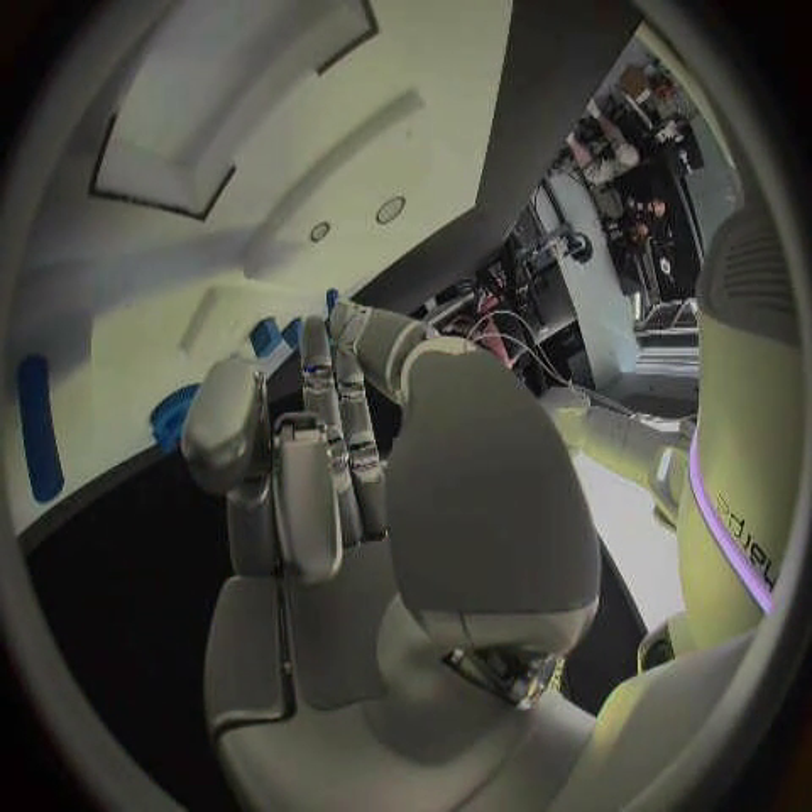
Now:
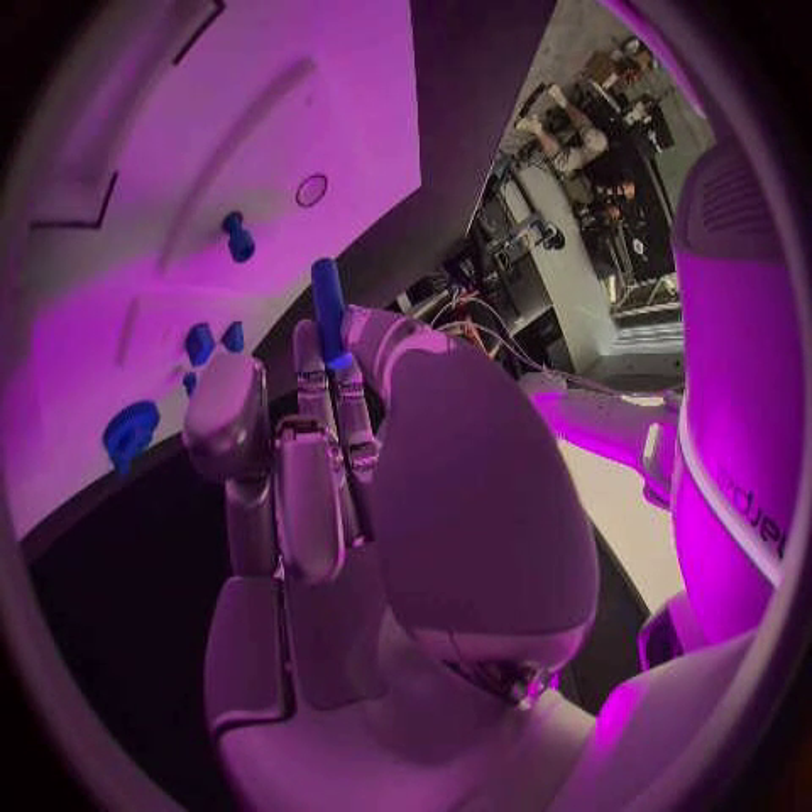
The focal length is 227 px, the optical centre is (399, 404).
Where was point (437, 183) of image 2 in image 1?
[488, 204]
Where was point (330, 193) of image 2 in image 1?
[404, 212]
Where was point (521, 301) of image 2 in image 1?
[547, 311]
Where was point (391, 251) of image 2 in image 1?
[436, 260]
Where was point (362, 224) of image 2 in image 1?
[419, 238]
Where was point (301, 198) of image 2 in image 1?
[381, 216]
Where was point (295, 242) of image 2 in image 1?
[363, 252]
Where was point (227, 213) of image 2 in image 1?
[316, 224]
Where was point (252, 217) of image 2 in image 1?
[336, 229]
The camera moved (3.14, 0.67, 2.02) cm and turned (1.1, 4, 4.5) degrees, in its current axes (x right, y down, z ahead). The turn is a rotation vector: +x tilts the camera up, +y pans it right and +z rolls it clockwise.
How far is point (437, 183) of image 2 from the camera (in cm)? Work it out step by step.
Same point in image 1: (488, 204)
Lens distortion: too large to triangulate
Depth by eye ≈ 20.5 cm
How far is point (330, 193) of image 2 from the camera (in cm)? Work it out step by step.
Same point in image 1: (404, 212)
Lens distortion: too large to triangulate
Depth by eye ≈ 12.7 cm
